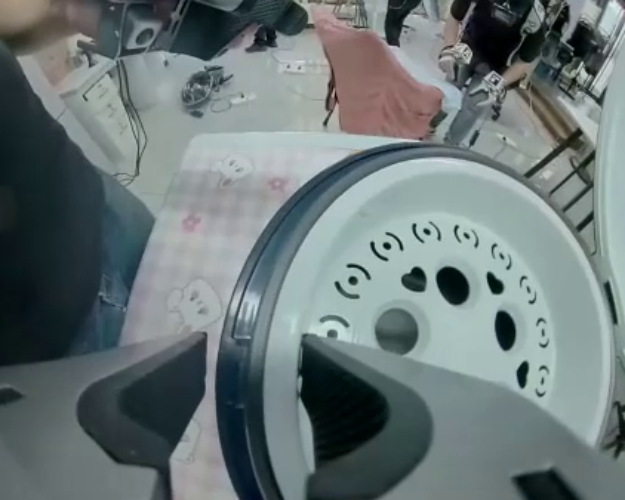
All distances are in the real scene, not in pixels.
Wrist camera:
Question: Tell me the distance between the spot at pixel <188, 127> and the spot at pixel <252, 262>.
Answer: 2035 millimeters

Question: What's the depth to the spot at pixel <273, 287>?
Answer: 113 millimeters

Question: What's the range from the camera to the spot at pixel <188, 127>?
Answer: 1542 millimeters

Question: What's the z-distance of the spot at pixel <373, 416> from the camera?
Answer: 69 millimeters

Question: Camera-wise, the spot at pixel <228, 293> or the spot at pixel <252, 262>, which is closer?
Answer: The spot at pixel <252, 262>

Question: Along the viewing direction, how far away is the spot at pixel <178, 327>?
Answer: 283 millimeters

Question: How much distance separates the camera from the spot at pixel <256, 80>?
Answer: 1863 millimeters

